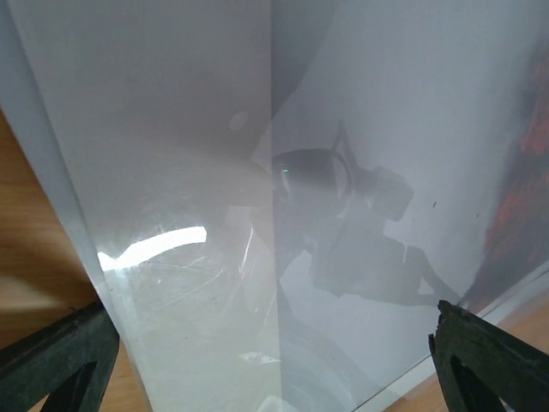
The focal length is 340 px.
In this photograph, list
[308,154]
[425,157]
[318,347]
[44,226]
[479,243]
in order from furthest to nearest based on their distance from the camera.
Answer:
1. [479,243]
2. [318,347]
3. [425,157]
4. [308,154]
5. [44,226]

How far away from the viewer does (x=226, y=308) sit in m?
0.117

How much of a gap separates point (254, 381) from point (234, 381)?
1.1cm

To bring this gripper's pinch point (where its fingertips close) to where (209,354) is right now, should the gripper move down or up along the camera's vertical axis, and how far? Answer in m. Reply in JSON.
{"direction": "down", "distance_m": 0.021}

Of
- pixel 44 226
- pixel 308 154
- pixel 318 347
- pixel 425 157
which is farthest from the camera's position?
pixel 318 347

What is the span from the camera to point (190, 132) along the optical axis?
8.4cm

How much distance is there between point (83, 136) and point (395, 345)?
201 millimetres

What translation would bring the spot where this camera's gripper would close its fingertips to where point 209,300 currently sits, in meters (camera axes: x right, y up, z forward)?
(-0.021, 0.002, 0.016)

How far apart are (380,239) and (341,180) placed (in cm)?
4.3

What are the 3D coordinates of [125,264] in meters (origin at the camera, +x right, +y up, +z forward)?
(-0.040, -0.017, 0.091)

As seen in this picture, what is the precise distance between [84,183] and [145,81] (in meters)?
0.028

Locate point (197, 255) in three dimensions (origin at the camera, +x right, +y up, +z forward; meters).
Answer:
(-0.022, -0.016, 0.101)

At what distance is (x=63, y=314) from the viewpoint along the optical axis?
0.292 feet

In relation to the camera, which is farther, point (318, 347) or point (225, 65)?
point (318, 347)

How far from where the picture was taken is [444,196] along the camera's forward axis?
0.156 meters

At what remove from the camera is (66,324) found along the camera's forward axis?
76 millimetres

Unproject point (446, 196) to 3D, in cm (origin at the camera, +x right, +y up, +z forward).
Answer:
(8.2, 0.3, 15.7)

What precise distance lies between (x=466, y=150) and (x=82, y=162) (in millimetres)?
150

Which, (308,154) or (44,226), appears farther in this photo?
(308,154)

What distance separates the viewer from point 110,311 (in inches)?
3.72

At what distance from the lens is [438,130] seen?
0.133 metres

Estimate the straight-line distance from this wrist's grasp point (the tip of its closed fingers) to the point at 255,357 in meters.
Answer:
0.051

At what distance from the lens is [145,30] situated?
70 millimetres

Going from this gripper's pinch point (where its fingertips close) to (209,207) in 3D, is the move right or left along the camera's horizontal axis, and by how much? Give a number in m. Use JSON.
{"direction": "left", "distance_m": 0.018}

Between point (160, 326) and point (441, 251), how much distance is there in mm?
146

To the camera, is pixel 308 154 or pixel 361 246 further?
pixel 361 246

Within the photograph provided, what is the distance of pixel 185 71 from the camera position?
0.253ft
